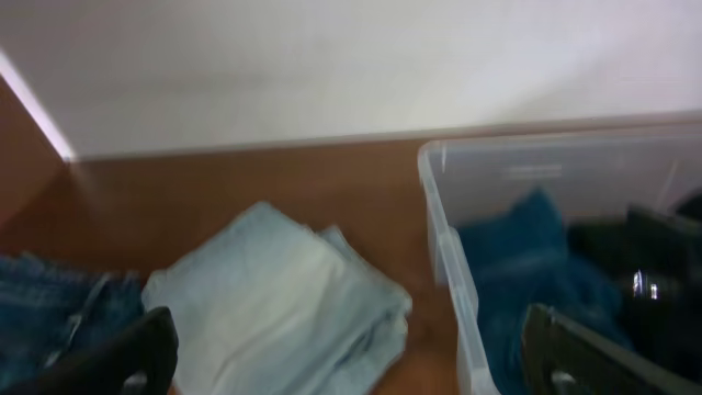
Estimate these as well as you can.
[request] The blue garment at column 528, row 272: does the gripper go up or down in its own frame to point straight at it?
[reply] down
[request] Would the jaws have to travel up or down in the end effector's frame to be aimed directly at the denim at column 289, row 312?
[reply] down
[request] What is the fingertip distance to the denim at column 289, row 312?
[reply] about 29.0 centimeters
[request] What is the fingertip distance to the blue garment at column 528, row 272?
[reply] about 28.2 centimeters
